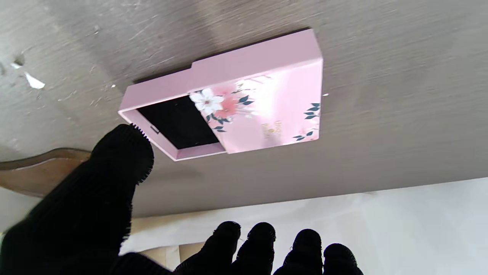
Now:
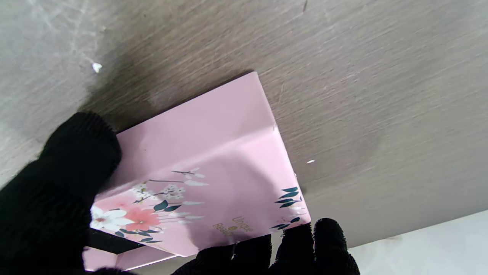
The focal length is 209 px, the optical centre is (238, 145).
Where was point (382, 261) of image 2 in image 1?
[358, 209]
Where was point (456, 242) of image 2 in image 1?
[421, 202]
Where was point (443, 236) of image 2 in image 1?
[411, 197]
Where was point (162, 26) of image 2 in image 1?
out of view
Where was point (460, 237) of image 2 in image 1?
[425, 199]
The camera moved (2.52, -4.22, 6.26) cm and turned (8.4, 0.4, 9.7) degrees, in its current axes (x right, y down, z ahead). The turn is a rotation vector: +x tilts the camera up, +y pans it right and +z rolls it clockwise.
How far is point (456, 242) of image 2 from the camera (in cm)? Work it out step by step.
In image 1: (421, 202)
Lens distortion: too large to triangulate
Estimated depth ≈ 30.2 cm
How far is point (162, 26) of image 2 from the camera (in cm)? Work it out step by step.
In image 1: out of view, so can't triangulate
Estimated depth ≈ 6.8 cm
